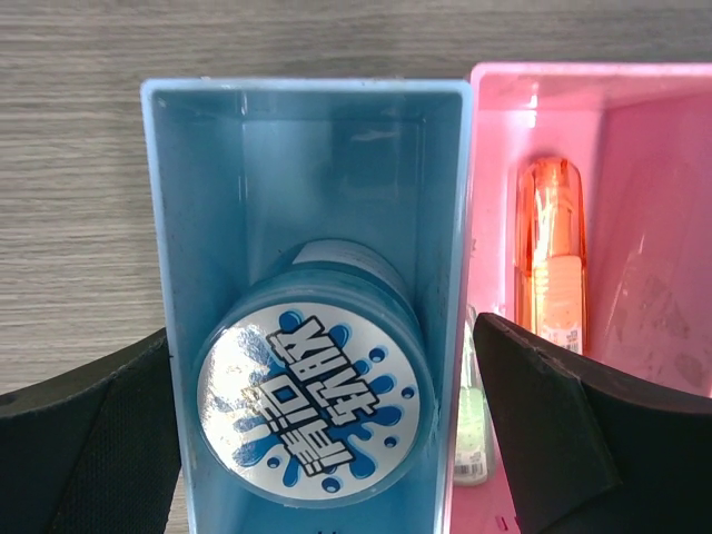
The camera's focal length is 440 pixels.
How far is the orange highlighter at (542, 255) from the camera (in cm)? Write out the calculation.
True size ≈ 2.6 cm
Edge pixels: (515, 255), (585, 255)
Size in the image = 585 - 515 = 70 px
Distance = focal length × true size / size in the image = 440 × 2.6 / 70 = 16.3 cm
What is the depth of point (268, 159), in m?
0.165
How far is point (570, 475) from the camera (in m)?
0.090
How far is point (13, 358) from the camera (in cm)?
18.7
